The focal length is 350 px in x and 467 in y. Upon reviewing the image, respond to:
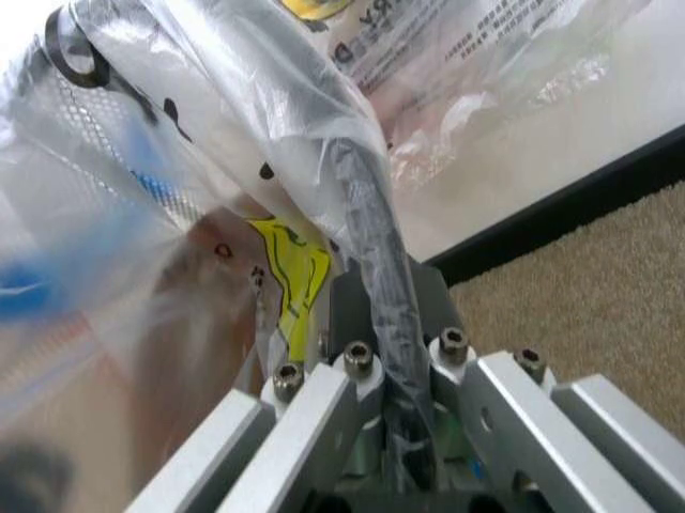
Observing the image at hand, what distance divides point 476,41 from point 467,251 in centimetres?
25.4

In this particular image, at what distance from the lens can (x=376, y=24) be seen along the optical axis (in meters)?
0.29

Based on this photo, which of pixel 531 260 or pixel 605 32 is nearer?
pixel 605 32

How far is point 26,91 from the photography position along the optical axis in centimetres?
13.6

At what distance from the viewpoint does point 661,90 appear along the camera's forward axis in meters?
0.33

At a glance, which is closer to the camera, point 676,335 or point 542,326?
point 676,335

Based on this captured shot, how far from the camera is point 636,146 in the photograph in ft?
1.17

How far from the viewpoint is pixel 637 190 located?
0.38 metres

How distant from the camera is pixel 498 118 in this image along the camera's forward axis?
27.7 cm

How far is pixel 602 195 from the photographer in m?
0.39

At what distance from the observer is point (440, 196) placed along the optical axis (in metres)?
0.44

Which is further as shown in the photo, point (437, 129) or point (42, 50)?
point (437, 129)

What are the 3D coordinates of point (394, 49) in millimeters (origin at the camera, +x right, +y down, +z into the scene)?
(46, -133, 291)

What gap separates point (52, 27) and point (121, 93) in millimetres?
25

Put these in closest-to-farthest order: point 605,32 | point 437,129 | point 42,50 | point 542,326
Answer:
point 42,50 → point 605,32 → point 437,129 → point 542,326

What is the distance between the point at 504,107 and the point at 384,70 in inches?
3.98

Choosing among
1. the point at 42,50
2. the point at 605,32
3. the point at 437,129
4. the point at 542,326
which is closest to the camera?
the point at 42,50

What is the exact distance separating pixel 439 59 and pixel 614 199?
26.6 centimetres

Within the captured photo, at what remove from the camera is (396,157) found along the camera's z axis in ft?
1.07

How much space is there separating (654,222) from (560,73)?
0.22 metres

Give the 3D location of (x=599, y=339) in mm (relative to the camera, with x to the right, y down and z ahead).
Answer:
(270, 61, 355)

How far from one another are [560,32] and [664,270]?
0.24m

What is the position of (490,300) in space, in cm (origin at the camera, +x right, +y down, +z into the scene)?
(20.3, 4.1, 46.3)
